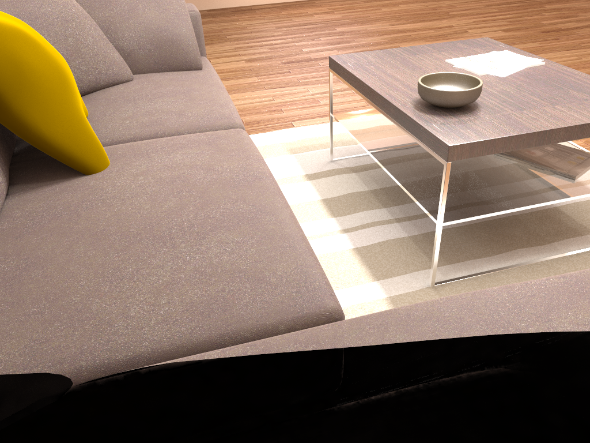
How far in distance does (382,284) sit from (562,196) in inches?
27.8

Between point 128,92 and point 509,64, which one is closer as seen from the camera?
point 128,92

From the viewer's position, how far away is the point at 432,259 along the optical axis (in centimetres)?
177

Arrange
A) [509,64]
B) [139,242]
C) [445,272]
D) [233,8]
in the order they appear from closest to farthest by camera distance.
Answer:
[139,242]
[445,272]
[509,64]
[233,8]

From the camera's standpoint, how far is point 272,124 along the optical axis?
127 inches

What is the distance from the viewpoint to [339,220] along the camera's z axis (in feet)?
7.34

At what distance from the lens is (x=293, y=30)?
5.43 metres

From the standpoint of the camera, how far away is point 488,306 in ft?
3.10

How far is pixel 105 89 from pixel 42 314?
1334 millimetres

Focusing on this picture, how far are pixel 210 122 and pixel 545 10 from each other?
5476 millimetres

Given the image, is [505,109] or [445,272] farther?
[445,272]

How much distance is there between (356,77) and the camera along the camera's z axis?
2144 mm

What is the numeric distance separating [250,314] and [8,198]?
83cm

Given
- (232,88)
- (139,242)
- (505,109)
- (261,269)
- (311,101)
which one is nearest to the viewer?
(261,269)

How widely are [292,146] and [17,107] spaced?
1.76 m

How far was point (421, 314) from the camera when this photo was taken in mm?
933

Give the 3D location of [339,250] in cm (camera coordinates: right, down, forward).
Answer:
(18, 11, 205)

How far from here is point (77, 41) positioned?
1.92 metres

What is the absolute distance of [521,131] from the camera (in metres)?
1.60

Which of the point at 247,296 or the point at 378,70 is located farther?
the point at 378,70

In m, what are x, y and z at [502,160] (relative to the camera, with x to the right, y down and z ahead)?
(0.84, -0.25, 2.07)

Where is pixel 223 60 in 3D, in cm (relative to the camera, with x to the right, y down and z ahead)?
(-64, -144, 456)

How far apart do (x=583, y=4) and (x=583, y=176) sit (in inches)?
205
